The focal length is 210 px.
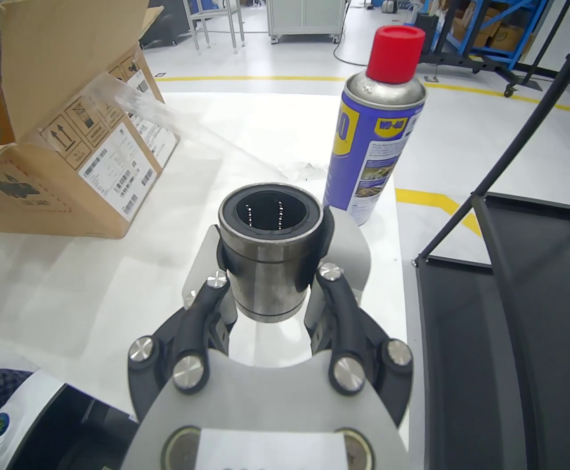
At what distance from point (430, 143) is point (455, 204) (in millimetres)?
521

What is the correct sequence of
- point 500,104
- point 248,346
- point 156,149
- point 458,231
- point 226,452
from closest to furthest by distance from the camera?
point 226,452 < point 248,346 < point 156,149 < point 458,231 < point 500,104

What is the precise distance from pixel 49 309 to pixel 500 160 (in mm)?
882

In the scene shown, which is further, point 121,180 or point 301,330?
point 121,180

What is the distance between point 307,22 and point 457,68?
2114mm

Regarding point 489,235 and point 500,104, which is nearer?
point 489,235

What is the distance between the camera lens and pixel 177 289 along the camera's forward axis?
0.25m

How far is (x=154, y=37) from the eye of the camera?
11.633 feet

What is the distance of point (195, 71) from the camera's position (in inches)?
105.36

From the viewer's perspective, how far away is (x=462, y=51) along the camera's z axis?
175.6 centimetres

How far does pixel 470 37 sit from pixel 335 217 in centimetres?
286.8

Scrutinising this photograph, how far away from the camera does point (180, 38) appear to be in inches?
149.81

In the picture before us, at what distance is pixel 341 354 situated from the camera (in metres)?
0.06

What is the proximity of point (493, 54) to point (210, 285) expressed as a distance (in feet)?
11.29

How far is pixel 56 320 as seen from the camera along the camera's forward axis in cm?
23.9

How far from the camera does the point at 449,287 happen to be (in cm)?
77.5

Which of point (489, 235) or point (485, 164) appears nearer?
point (489, 235)

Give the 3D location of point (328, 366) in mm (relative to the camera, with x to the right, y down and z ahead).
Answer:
(15, 41, 61)

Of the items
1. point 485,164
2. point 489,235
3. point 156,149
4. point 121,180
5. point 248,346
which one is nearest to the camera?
point 248,346

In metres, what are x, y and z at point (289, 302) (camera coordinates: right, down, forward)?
(0.006, 0.041, 0.114)

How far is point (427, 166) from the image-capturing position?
1.24 metres

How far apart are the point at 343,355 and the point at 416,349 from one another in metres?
0.91

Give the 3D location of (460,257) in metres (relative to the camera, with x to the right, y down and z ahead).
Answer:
(0.804, 0.133, 0.887)
